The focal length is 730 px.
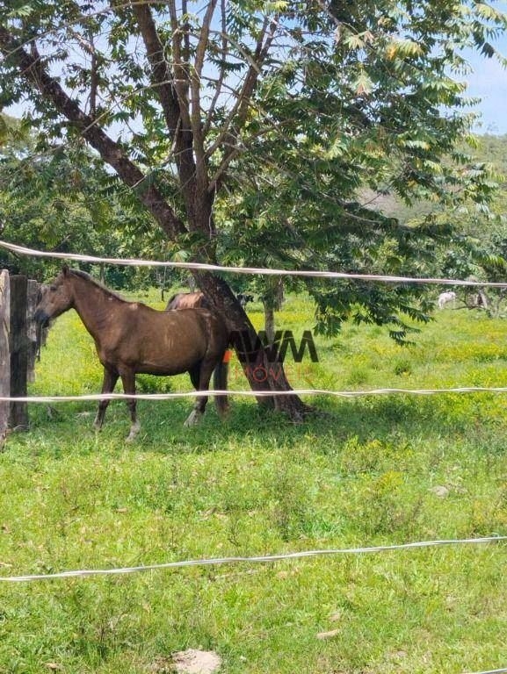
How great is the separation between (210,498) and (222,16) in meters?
5.30

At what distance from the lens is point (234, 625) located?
4160 millimetres

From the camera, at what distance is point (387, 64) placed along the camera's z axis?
24.3 feet

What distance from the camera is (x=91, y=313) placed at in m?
9.08

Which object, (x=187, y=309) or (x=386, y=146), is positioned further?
(x=187, y=309)

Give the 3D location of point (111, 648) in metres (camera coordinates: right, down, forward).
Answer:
(-0.73, 1.61, 3.78)

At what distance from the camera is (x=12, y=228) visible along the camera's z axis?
26.5 meters

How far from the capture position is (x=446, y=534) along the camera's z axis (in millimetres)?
5527

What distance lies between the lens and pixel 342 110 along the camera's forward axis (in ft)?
26.3

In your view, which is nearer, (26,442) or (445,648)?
(445,648)

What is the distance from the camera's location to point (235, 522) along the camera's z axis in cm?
564

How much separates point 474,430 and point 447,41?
4.35 m

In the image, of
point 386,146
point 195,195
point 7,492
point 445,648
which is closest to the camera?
point 445,648

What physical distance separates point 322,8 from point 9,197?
5.09 metres

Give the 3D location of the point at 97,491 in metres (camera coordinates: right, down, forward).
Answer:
(-1.33, 1.33, 6.28)

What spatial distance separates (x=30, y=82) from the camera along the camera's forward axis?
1002 centimetres

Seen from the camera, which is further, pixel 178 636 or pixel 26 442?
pixel 26 442

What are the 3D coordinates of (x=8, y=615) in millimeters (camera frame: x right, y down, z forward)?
(-1375, 1565, 4105)

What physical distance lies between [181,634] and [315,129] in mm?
5708

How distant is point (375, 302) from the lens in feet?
30.4

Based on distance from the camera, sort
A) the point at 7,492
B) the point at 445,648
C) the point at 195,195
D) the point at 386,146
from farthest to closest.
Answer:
the point at 195,195
the point at 386,146
the point at 7,492
the point at 445,648

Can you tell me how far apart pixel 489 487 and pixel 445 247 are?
11.5ft

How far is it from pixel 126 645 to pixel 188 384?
27.4ft
